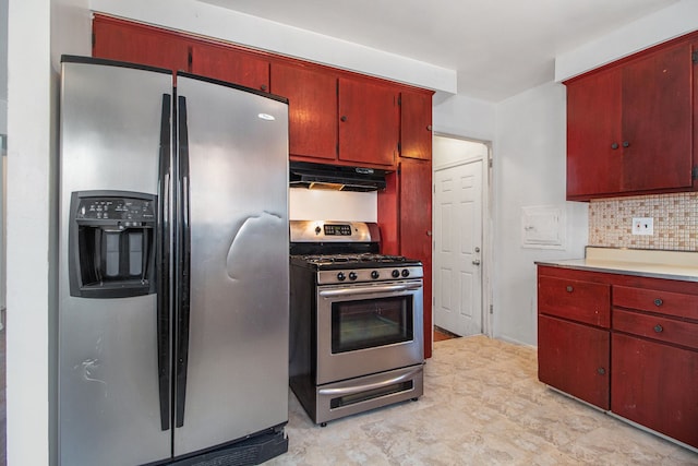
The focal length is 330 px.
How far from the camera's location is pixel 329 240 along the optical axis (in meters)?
2.74

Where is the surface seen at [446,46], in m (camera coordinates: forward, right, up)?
(2.58, 0.75, 1.44)

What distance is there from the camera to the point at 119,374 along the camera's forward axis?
4.60ft

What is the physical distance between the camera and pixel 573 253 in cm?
294

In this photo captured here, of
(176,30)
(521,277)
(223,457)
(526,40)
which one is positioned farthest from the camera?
(521,277)

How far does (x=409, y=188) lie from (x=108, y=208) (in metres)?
2.12

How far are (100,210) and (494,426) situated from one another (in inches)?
92.6

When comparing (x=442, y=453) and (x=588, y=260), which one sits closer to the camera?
(x=442, y=453)

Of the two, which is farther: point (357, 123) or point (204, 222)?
point (357, 123)

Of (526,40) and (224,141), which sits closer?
(224,141)

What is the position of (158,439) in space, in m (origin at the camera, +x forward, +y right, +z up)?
(1.47, -0.84, -0.91)

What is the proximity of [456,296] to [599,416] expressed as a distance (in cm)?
194

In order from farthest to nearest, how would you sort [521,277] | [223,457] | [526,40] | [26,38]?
[521,277] → [526,40] → [223,457] → [26,38]

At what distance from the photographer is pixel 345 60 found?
2553 millimetres

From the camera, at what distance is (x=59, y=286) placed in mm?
1322

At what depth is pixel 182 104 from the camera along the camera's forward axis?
1.52 meters

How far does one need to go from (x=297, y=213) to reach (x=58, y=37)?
65.2 inches

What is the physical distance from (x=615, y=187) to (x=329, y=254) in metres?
2.15

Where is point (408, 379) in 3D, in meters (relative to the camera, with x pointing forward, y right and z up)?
(2.25, 0.40, -0.98)

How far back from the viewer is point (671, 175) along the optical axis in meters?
2.12

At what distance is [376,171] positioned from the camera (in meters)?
2.77

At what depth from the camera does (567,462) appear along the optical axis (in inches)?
66.5

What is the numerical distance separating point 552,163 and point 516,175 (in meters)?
0.38
